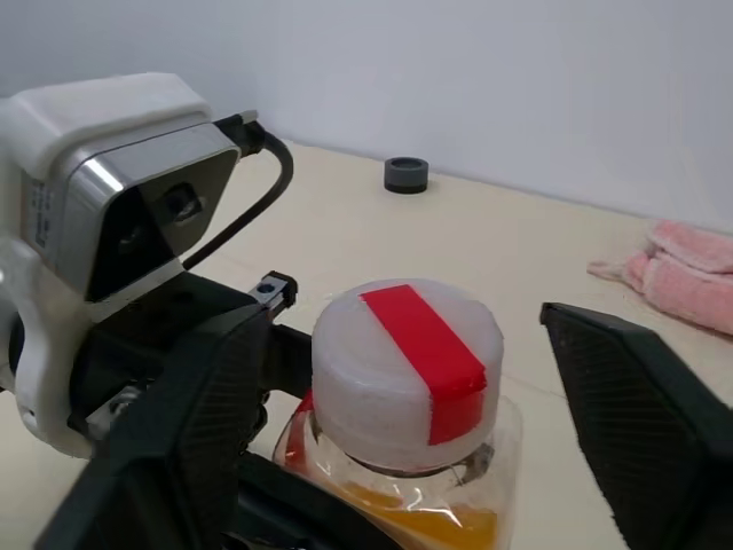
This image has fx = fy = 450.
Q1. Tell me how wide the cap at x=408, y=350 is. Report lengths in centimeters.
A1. About 3.8 cm

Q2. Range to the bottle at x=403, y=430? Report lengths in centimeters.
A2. About 8.5 cm

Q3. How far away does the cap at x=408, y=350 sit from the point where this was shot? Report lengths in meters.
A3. About 0.090 m

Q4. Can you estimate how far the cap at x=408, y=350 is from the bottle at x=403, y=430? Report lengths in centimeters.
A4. About 1.5 cm

